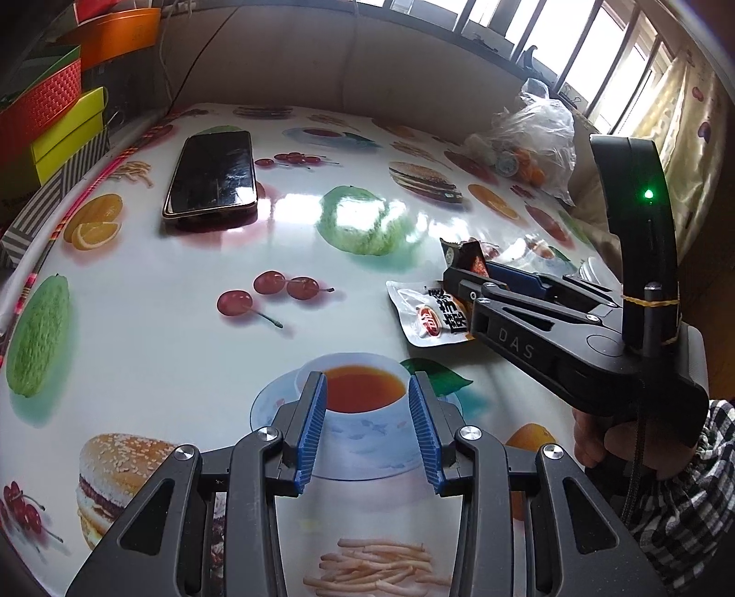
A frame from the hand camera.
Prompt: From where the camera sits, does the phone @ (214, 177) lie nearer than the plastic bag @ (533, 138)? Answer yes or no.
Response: Yes.

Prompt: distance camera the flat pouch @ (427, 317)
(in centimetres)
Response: Somewhere near 17.2 cm.

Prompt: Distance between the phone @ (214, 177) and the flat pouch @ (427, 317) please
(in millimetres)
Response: 203 mm or so.

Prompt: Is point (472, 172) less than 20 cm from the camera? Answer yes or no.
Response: No.

